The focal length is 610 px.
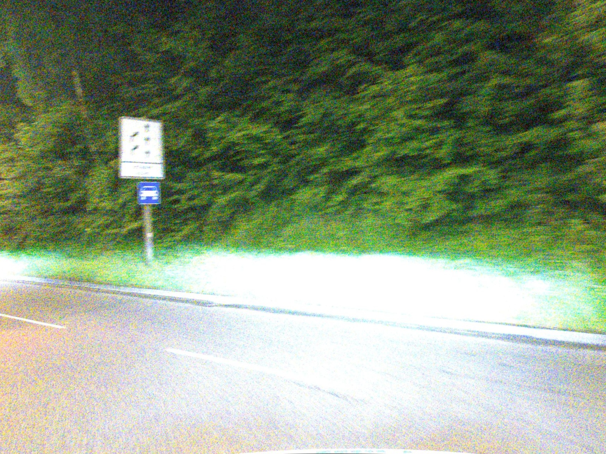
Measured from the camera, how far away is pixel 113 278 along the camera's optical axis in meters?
16.7

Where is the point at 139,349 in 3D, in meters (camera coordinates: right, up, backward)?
(-2.15, -1.54, -8.19)

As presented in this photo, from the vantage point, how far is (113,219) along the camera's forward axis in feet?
65.7

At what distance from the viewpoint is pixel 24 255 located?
2497 centimetres

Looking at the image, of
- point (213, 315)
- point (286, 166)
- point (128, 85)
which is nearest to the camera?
point (213, 315)

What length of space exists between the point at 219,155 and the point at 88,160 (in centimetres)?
1061

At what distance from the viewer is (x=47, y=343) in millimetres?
8808

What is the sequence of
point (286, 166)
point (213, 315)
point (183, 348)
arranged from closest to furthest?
point (183, 348) → point (213, 315) → point (286, 166)

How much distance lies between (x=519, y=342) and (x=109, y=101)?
1887 cm

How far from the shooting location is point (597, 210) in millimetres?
11281

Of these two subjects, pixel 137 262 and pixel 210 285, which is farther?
pixel 137 262

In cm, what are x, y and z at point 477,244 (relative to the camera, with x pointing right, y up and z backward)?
(358, -34, -1238)

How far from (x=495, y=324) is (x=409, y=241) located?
5.09 metres

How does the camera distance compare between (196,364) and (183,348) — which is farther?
(183,348)

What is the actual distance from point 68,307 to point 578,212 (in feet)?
34.2

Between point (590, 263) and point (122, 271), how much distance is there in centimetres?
1253

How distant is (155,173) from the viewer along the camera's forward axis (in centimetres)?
1753

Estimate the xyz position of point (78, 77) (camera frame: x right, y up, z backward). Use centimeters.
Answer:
(-839, 533, -2326)

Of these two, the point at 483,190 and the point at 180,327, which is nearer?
the point at 180,327

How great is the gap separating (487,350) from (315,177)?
8963 mm

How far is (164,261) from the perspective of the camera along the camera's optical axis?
51.6ft

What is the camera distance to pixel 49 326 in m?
10.5

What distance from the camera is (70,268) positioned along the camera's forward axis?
1898 centimetres
